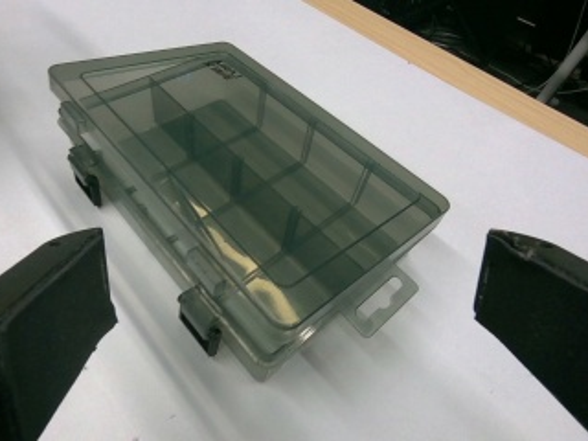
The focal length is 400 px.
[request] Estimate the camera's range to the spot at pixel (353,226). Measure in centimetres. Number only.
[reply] 26.0
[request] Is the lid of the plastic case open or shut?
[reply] It is shut
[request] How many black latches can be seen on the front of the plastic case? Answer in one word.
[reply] Two
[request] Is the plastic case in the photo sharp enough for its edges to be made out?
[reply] Yes, its edges are clear enough to make out.
